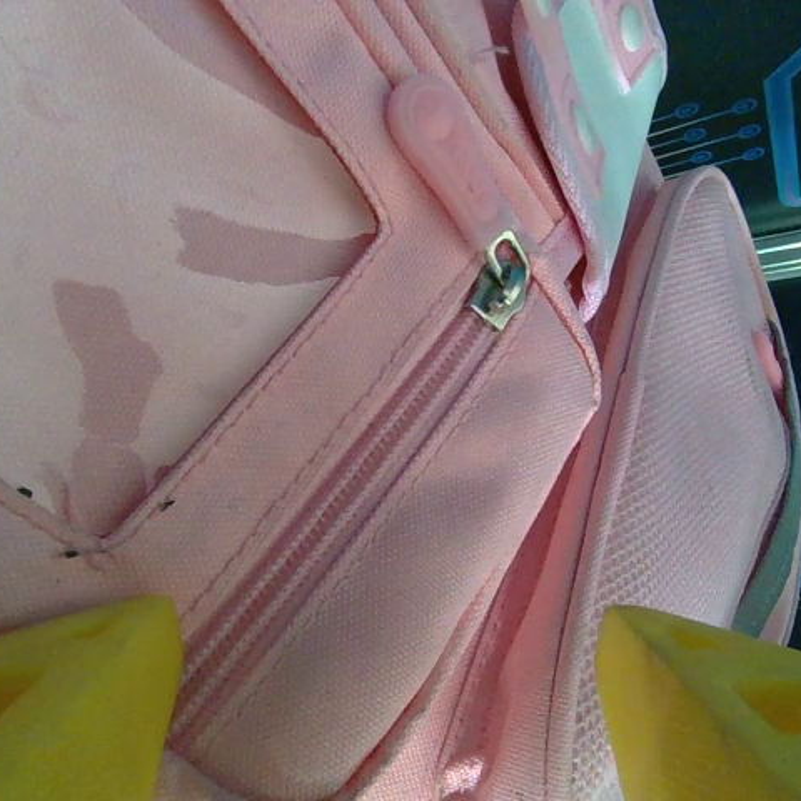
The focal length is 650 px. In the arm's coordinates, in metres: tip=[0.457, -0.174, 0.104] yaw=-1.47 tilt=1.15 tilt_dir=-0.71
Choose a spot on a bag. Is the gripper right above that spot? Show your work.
Bag: at (334, 359)
Where the gripper would land: (338, 633)
Gap right in the picture ≈ -0.004 m
Gap up in the picture ≈ 0.042 m
Picture right, in the arm's axes = (cos(yaw), sin(yaw)) = (cos(-1.47), sin(-1.47)) = (0.101, -0.995)
Picture up, in the arm's axes = (-sin(yaw), cos(yaw)) = (0.995, 0.101)
Move = gap right · picture right + gap up · picture up = -0.004 · (0.101, -0.995) + 0.042 · (0.995, 0.101) = (0.041, 0.008) m
New position = tip + move = (0.457, -0.174) + (0.041, 0.008) = (0.498, -0.166) m
Length of the move = √(0.041² + 0.008²) = 0.042 m
Lined up (within 0.02 m)? 0.042 ≥ 0.02, so no
